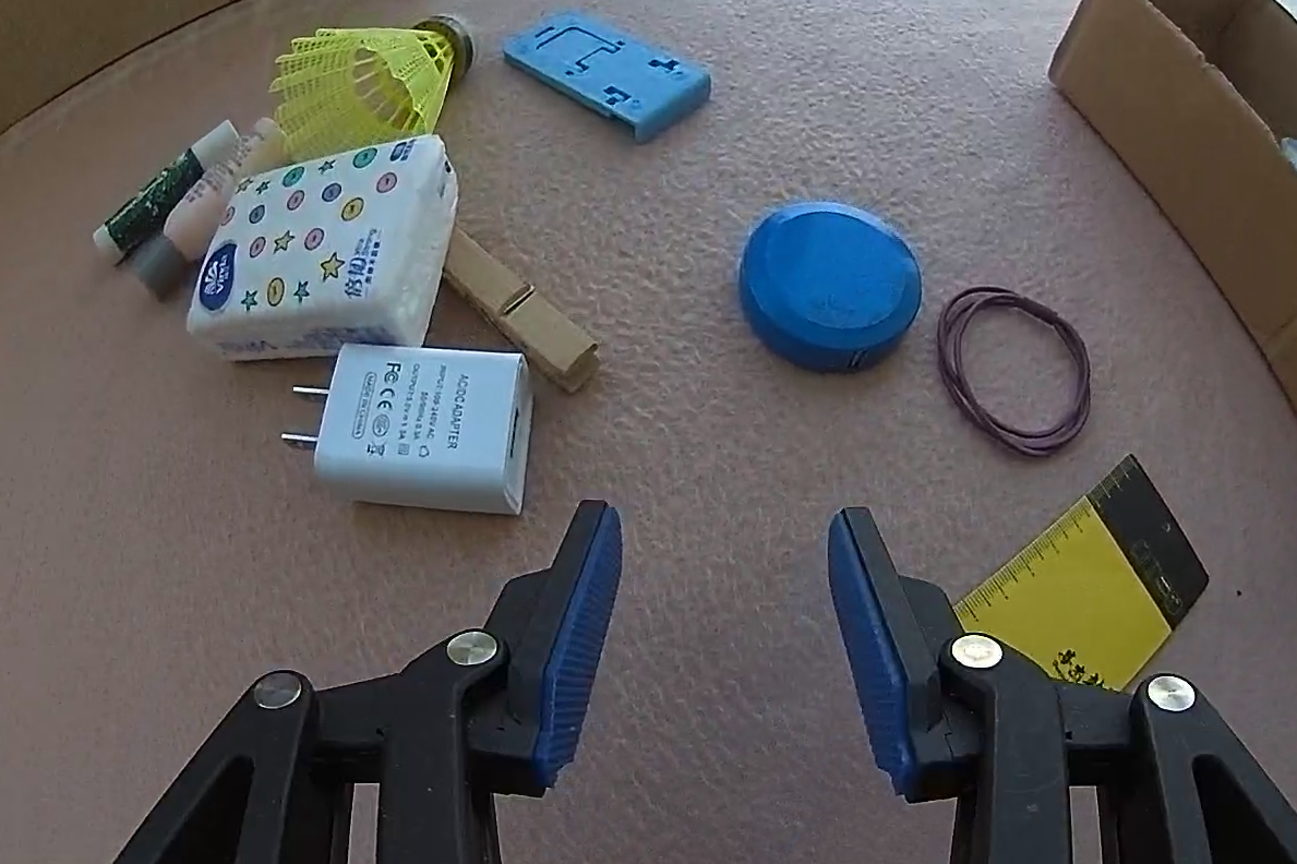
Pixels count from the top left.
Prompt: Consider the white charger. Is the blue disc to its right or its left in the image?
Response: right

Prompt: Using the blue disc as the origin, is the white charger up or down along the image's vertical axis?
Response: down

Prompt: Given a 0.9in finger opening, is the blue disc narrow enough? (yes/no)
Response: No.

